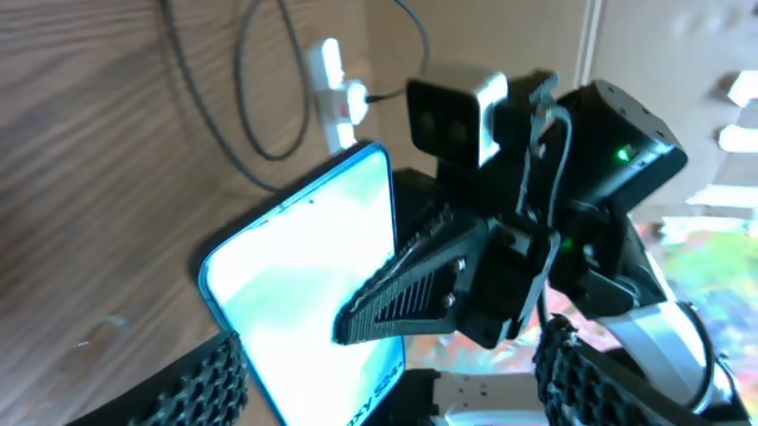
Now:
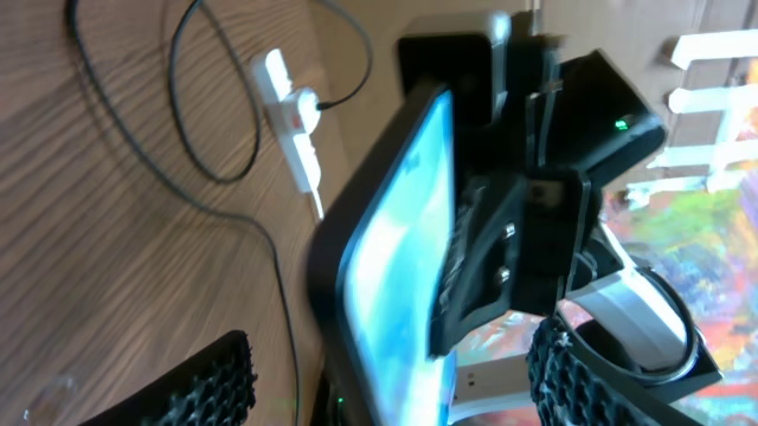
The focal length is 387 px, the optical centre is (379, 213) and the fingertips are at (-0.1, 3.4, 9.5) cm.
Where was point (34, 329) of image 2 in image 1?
[97, 267]
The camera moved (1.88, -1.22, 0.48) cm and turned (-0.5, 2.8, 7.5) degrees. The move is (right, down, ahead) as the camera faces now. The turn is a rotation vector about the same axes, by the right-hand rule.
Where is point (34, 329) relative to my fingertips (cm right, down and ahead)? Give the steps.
In image 1: (97, 267)
Lens distortion: small
With the camera's turn undone = (97, 267) rotated by (0.5, -2.8, -7.5) degrees = (77, 304)
Parallax in x = 77 - 34 = 43 px
Pixels from centre = 77 - 379 = -302 px
Depth = (focal length * move right - pixels from centre * move ahead) / parallax = (387 * 1.88 - (-302) * 0.48) / 43 = (727.56 - (-144.96)) / 43 = 872.52 / 43 = 20.3 cm
Right of the camera ≈ -18.4 cm
Down from the camera ≈ 6.2 cm
Offset = (right, down, depth) - fingertips = (-18.4, 6.2, 20.3) - (-0.1, 3.4, 9.5) = (-18.3, 2.8, 10.8) cm
Would the fingertips close on that exact spot? no
